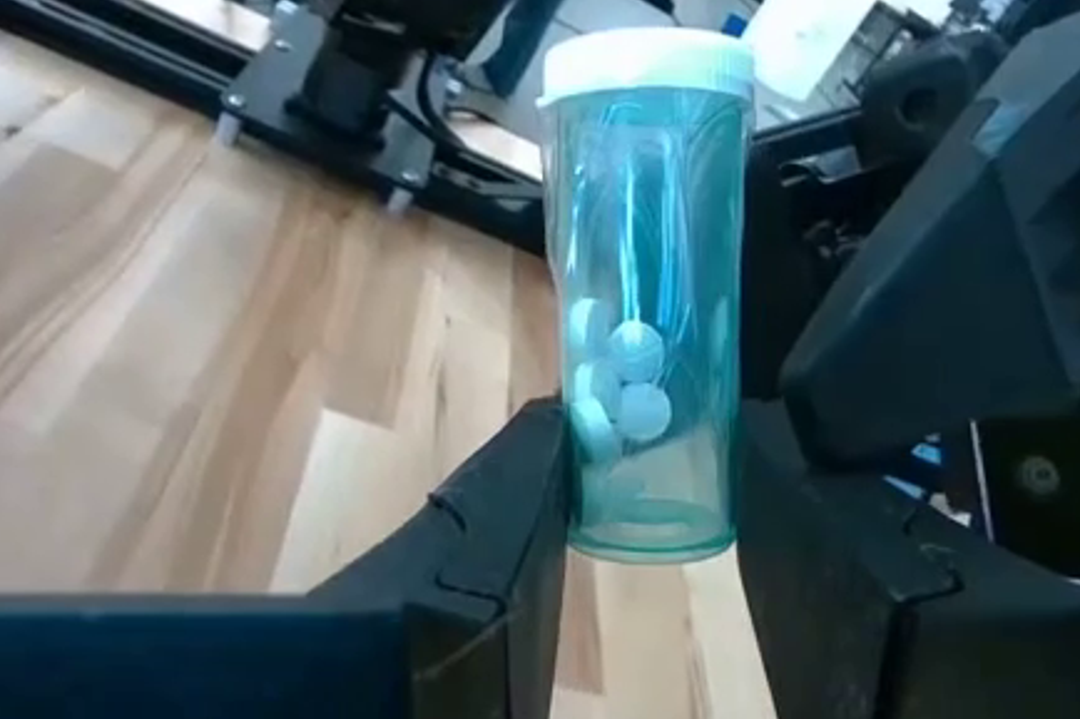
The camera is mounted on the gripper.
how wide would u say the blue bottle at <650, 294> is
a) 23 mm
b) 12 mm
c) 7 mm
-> a
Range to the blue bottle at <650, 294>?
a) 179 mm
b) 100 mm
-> b
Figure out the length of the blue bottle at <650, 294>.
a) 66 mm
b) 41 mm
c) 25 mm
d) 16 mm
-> a
